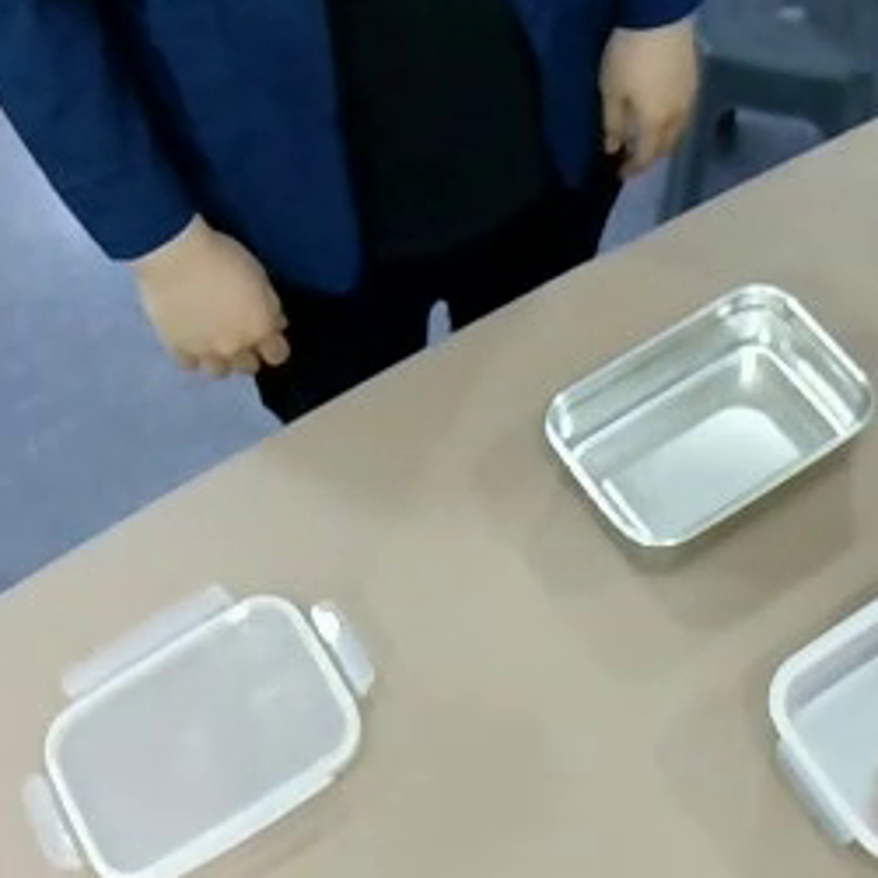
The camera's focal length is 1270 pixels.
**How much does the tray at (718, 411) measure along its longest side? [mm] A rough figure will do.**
182

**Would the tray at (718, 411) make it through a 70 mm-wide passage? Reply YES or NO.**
NO.

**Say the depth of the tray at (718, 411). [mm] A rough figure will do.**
822

